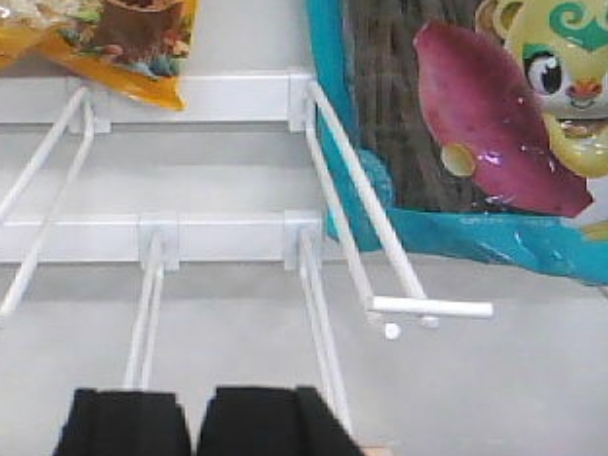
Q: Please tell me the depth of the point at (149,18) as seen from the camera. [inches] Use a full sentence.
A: The z-distance from the camera to the point at (149,18) is 21.0 inches.
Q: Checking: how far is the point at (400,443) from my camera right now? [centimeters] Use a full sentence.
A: Measured from the camera, the point at (400,443) is 74.0 centimeters away.
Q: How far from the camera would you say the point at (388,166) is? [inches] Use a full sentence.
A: From the viewpoint of this photo, the point at (388,166) is 21.9 inches away.
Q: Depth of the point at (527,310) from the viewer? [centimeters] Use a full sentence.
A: In this image, the depth of the point at (527,310) is roughly 70.9 centimeters.
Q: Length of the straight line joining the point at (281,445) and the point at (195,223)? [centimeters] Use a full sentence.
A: A straight line from the point at (281,445) to the point at (195,223) would be 51.8 centimeters long.
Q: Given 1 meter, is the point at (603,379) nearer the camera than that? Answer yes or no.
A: Yes
